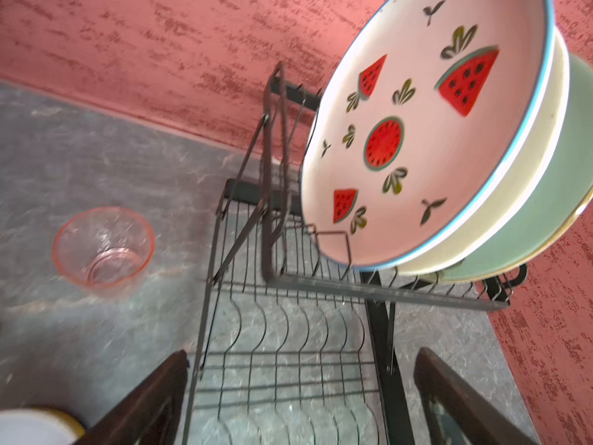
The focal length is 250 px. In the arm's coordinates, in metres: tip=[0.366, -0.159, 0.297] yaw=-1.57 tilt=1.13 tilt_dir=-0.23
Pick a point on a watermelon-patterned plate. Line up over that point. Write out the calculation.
Watermelon-patterned plate: at (410, 134)
Spot straight below the gripper: (194, 397)
Gap right in the picture ≈ 0.067 m
Gap up in the picture ≈ 0.130 m
Picture right, in the arm's axes = (cos(yaw), sin(yaw)) = (cos(-1.57), sin(-1.57)) = (0.001, -1.000)
Picture up, in the arm's axes = (-sin(yaw), cos(yaw)) = (1.000, 0.001)
Move = gap right · picture right + gap up · picture up = 0.067 · (0.001, -1.000) + 0.130 · (1.000, 0.001) = (0.130, -0.067) m
Goal = tip + move = (0.366, -0.159) + (0.130, -0.067) = (0.496, -0.226) m
Distance to move = √(0.130² + (-0.067)²) = 0.146 m
Lined up before the move (within 0.02 m)? 0.146 ≥ 0.02, so no
